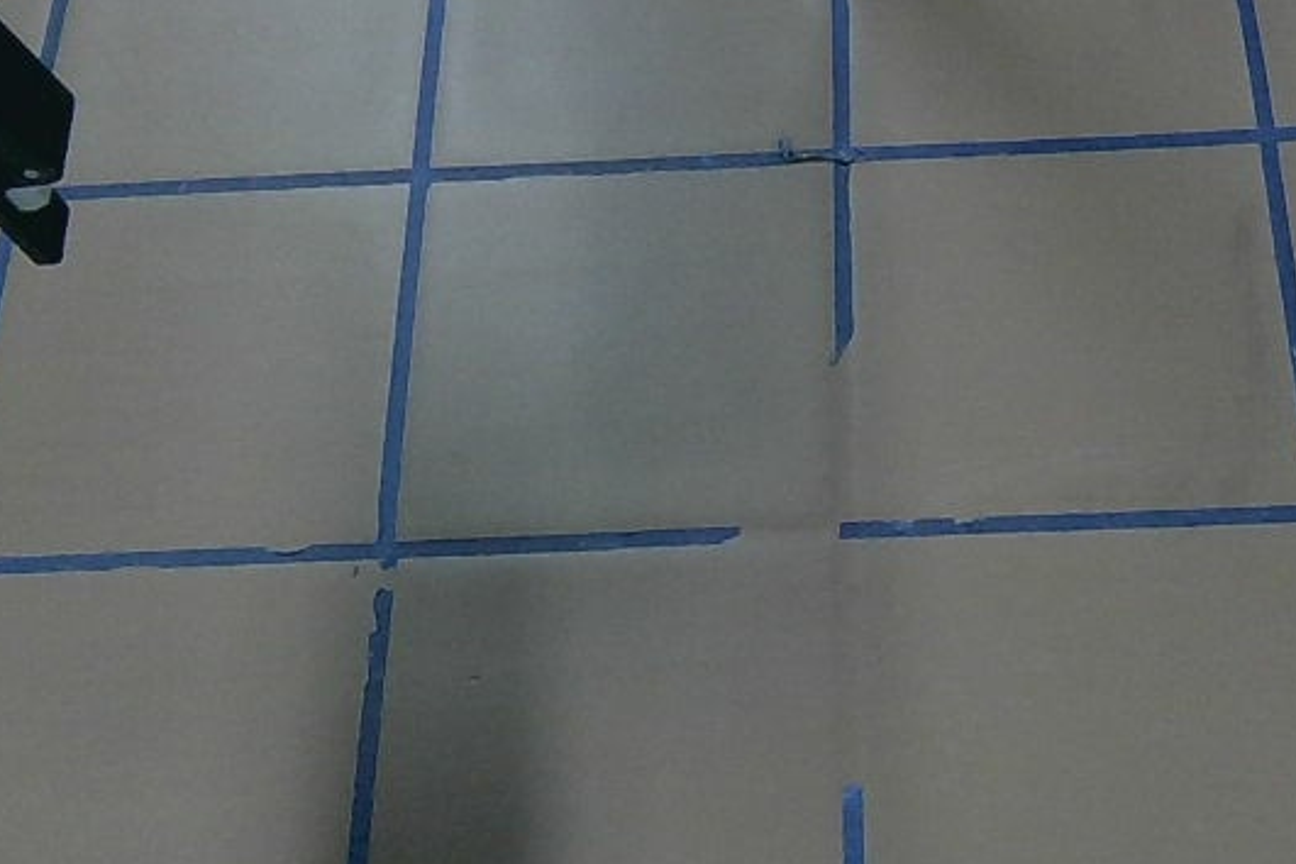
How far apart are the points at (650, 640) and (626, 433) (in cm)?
11.9
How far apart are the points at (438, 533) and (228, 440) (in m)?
0.136
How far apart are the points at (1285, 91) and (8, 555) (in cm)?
75.4
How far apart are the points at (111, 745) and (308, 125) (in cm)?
38.7
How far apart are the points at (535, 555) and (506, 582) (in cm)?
2.1
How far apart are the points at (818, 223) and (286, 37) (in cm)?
35.8
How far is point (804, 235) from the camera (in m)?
0.958
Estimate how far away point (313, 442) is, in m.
0.922
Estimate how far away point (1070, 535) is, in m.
0.872
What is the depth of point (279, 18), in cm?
104.6
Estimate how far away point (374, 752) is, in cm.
84.8
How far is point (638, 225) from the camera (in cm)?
97.1
